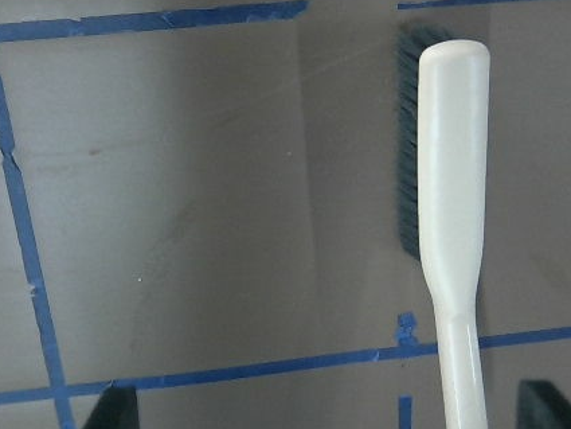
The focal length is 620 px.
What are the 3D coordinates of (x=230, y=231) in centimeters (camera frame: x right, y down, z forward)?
(-3.5, 1.1, 40.1)

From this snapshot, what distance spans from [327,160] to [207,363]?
16.4cm

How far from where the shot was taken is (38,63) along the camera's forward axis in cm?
35.0

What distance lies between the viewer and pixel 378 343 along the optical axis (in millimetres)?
444

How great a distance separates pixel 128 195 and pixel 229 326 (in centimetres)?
11.3

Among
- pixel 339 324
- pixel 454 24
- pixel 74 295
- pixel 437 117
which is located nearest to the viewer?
pixel 437 117

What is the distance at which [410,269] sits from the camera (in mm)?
425

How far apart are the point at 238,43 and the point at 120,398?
0.849 feet

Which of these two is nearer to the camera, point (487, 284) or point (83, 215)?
point (83, 215)

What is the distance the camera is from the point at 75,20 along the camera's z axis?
34.3cm

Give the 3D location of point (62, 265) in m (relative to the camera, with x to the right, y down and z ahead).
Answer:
(-0.142, 0.032, 0.397)

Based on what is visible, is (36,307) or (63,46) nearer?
(63,46)

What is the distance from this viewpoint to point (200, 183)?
0.387 meters

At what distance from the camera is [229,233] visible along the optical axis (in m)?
0.401

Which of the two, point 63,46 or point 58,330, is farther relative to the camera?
point 58,330

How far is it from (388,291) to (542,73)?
171 mm

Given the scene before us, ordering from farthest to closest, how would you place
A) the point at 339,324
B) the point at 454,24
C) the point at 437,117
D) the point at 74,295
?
the point at 339,324, the point at 74,295, the point at 454,24, the point at 437,117

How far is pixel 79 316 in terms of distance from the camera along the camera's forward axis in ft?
1.351

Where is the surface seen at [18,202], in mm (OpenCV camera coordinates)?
(-164, -7, 379)

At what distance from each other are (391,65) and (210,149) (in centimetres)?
12.1

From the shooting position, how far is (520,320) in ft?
1.477

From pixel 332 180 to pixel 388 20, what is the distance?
0.103 m

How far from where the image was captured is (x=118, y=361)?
1.402 ft
